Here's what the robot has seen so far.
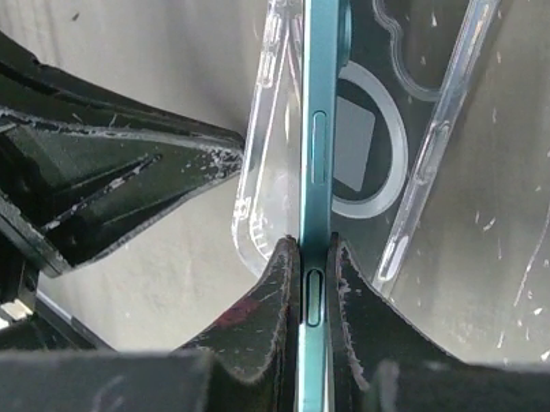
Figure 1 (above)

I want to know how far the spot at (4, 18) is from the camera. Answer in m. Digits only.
0.395

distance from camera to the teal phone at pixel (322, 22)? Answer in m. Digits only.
0.108

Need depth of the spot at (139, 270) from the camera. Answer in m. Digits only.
0.345

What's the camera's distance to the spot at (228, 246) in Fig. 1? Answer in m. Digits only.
0.261

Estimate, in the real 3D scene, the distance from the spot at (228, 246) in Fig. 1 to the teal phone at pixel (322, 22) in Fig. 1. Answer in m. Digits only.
0.166

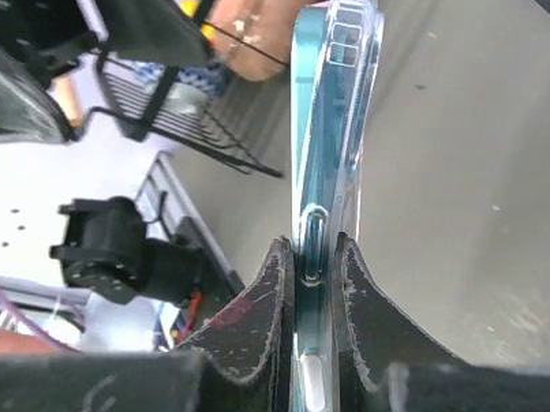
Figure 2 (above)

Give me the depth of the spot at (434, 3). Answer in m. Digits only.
0.423

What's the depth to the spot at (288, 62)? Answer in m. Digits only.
0.552

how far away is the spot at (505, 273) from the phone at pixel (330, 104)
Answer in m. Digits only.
0.232

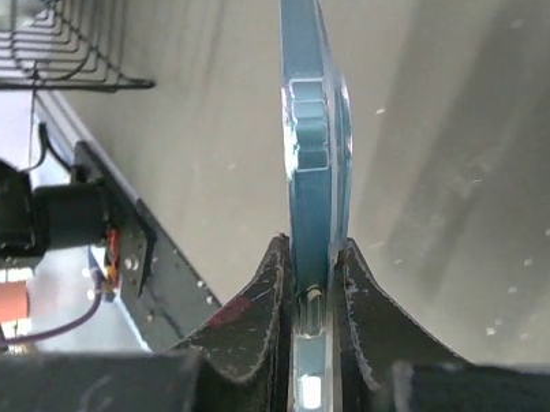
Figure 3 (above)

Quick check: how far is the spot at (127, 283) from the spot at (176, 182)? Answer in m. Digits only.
0.141

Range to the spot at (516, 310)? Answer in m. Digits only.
0.207

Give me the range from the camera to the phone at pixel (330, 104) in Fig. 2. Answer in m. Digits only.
0.113

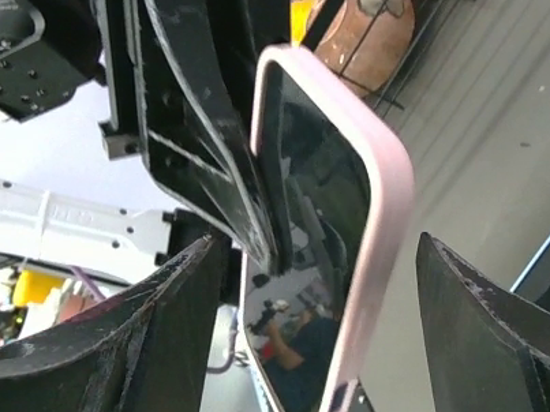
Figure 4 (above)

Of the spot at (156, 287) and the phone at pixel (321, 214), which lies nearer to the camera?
spot at (156, 287)

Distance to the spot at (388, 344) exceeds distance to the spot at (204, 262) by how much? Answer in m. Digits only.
0.319

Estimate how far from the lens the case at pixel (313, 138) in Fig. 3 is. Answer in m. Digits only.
0.103

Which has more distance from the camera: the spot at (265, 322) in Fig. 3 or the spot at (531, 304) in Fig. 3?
spot at (531, 304) in Fig. 3

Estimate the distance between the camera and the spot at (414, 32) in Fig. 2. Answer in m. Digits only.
0.434

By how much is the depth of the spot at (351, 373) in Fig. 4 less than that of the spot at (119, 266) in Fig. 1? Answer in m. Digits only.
0.201

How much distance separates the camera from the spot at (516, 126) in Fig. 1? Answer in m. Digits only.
0.135

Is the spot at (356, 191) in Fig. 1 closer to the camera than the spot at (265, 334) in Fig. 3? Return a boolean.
false

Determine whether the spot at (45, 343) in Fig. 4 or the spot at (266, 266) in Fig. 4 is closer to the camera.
spot at (45, 343) in Fig. 4

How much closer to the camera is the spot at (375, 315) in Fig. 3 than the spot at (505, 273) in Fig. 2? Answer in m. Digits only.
0.210

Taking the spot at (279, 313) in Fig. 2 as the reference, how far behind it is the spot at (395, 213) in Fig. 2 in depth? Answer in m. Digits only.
0.297

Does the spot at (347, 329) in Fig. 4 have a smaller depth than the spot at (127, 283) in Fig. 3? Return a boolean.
true

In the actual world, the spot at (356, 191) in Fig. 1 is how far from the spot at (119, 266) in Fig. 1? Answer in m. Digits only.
0.229

